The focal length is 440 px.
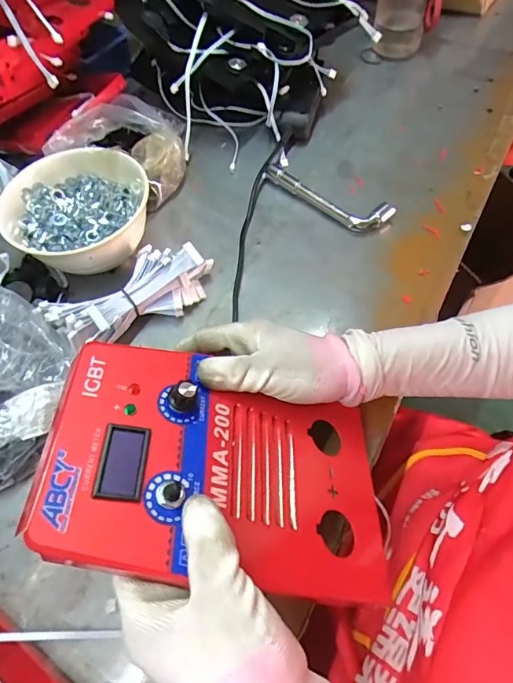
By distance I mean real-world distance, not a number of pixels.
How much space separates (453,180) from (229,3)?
1.206ft

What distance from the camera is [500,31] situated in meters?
0.788

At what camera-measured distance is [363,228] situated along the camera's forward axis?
501mm

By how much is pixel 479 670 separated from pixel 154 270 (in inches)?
15.17

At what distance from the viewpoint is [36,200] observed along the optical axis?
486mm

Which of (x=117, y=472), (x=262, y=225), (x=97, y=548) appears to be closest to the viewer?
(x=97, y=548)

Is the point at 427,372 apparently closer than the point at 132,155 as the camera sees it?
Yes

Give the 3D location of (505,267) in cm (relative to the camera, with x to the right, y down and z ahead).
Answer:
(73.9, -22.1, 129.7)

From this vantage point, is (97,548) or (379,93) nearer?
(97,548)

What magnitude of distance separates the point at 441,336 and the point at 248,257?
240 millimetres

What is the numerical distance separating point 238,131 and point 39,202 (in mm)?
286

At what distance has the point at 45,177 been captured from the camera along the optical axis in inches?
19.57

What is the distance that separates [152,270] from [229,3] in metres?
0.388

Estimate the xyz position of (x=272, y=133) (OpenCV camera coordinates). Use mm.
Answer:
(21, -282, 590)

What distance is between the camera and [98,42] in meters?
0.661

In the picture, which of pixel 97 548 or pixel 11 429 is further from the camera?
pixel 11 429

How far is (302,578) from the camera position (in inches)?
10.66

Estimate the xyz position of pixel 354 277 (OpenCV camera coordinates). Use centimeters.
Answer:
(10.4, -6.8, 46.7)

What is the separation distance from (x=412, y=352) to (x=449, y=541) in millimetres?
130

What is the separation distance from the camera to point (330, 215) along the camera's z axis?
0.516 metres

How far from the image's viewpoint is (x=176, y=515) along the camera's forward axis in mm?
250

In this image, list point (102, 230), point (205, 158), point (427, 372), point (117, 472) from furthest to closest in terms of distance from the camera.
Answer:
point (205, 158)
point (102, 230)
point (427, 372)
point (117, 472)

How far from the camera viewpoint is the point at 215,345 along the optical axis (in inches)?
13.18
